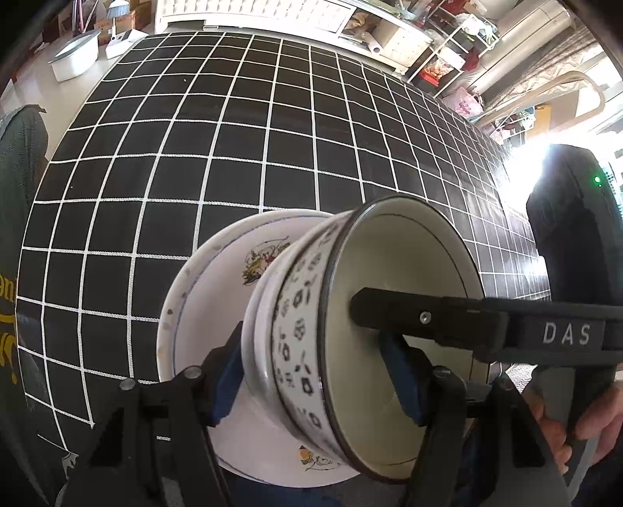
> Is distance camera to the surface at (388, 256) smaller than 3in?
no
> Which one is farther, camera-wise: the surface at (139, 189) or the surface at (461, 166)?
the surface at (461, 166)
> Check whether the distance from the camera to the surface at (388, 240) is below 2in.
no
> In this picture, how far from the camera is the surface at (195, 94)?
7.5in
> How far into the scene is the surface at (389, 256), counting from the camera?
5.1in
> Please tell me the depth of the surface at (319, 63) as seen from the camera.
11.1in
